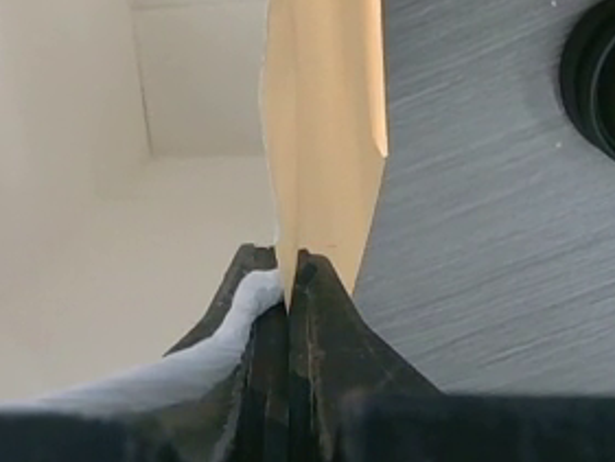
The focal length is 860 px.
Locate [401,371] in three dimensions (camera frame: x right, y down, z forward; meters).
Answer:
(0.010, 0.015, 0.093)

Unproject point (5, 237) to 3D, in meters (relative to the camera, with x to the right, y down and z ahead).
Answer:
(-0.114, 0.002, 0.326)

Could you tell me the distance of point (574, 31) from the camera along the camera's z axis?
0.431m

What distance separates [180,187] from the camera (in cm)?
39.8

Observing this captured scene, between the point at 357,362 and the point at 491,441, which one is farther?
the point at 357,362

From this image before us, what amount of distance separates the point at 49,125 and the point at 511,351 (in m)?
0.275

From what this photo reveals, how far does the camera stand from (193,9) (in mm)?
408

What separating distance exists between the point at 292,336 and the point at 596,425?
0.228 feet

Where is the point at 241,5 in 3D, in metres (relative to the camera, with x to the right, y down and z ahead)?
(-0.032, -0.110, 0.410)

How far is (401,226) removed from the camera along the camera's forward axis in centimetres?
47.0

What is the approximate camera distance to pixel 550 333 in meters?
0.472

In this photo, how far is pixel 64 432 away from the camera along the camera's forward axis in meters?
0.035

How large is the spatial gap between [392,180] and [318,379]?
14.99 inches

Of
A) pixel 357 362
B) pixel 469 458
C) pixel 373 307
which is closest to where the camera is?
pixel 469 458

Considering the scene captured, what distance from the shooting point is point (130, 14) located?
405 millimetres

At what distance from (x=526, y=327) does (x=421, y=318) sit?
0.186 feet

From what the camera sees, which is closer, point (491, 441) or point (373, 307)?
point (491, 441)

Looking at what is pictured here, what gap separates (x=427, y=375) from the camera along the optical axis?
0.487 meters

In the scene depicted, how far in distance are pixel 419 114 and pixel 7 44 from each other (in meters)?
0.221

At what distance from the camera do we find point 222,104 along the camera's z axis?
0.424 meters

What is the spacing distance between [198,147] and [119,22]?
0.073 metres

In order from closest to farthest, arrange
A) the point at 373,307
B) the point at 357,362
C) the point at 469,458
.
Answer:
the point at 469,458 < the point at 357,362 < the point at 373,307
